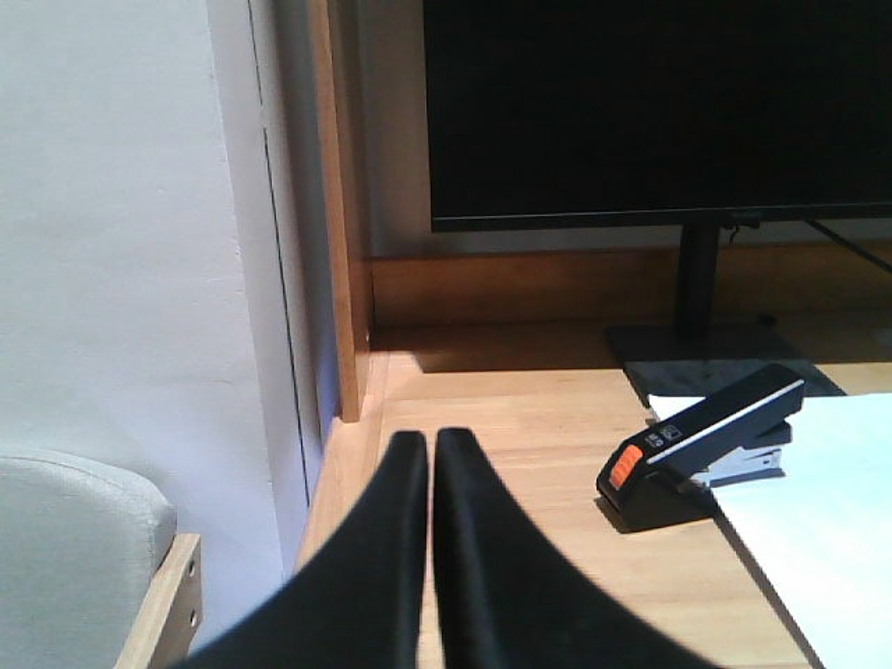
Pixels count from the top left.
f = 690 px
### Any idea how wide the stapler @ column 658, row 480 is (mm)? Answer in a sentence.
Edge to edge, the stapler @ column 658, row 480 spans 58 mm.

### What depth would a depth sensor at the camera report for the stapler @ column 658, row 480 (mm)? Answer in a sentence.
Measured from the camera, the stapler @ column 658, row 480 is 447 mm away.

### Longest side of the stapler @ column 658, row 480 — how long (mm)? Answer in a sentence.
End to end, the stapler @ column 658, row 480 spans about 139 mm.

